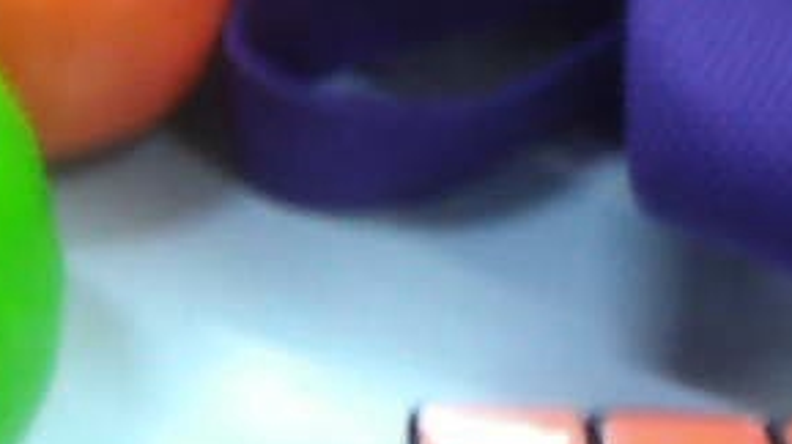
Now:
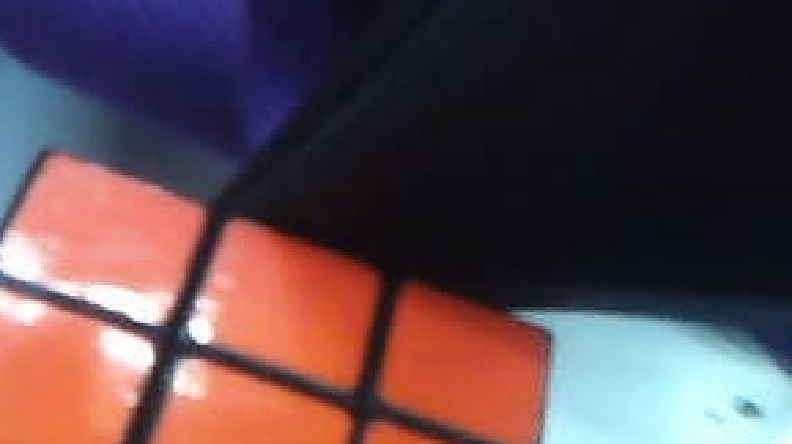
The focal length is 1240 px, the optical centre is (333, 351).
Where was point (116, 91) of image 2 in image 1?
[747, 237]
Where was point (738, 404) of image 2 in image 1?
out of view
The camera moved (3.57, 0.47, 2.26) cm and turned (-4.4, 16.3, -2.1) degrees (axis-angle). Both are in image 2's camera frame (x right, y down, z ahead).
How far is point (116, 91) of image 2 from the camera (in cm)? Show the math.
Match in image 1: (747, 237)
Lens distortion: small
Corrected for the turn = (747, 237) rotated by (4.4, -16.3, 2.1) degrees = (387, 156)
Shift in x = 387 - 116 = 271 px
Pixels from centre = 387 - 333 = 54 px
Depth = (focal length · move right - pixels from centre · move ahead) / shift = (1240 · 3.57 - 54 · 2.26) / 271 = (4426.8 - 122.04) / 271 = 4304.76 / 271 = 15.9 cm
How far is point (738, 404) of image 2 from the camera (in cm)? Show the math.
Match in image 1: out of view, so can't triangulate
Depth ≈ 21.4 cm
